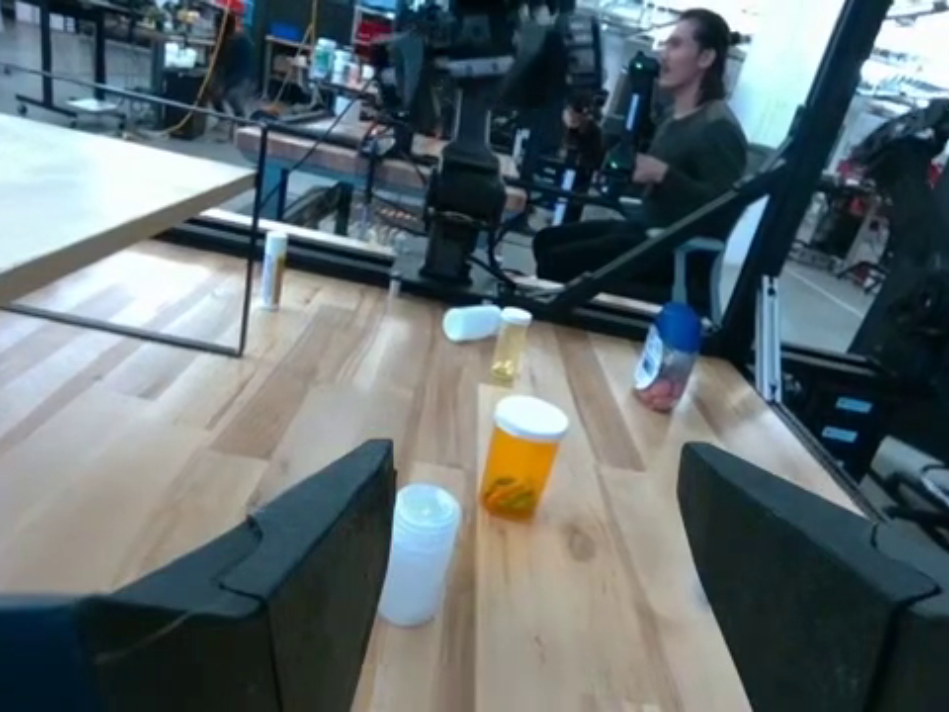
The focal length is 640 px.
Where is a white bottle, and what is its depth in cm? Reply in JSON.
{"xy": [424, 521], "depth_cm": 28.8}
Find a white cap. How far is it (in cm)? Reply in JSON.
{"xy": [530, 418], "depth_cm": 38.6}
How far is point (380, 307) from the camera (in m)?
0.69
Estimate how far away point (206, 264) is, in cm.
69.0
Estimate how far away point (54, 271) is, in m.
0.25
